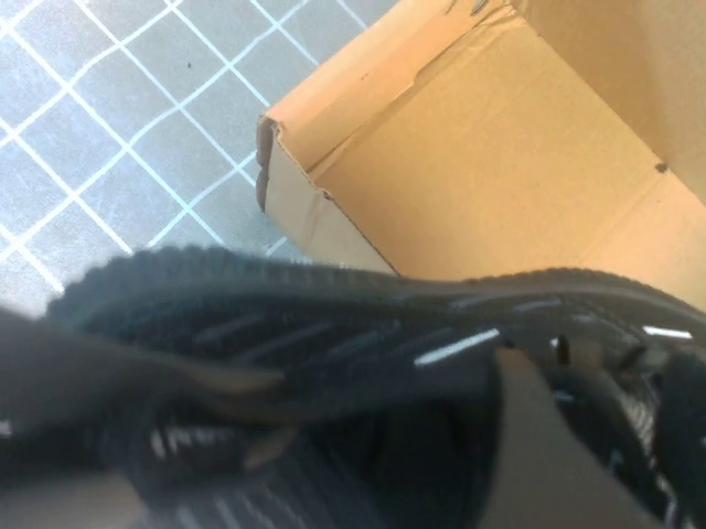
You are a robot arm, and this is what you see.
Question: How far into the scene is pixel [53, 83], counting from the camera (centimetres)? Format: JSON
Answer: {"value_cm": 37.9}

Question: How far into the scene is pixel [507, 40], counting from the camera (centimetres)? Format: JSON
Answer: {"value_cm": 40.4}

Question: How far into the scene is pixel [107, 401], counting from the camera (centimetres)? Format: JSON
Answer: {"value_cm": 12.2}

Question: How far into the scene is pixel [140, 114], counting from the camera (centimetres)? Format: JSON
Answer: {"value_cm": 38.3}

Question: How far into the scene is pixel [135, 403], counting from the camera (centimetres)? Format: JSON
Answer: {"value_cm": 12.4}

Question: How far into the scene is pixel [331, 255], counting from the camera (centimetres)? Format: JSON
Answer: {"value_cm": 32.4}

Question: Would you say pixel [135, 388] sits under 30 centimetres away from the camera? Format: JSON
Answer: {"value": true}

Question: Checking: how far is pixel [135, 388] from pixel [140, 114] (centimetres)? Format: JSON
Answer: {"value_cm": 29.1}

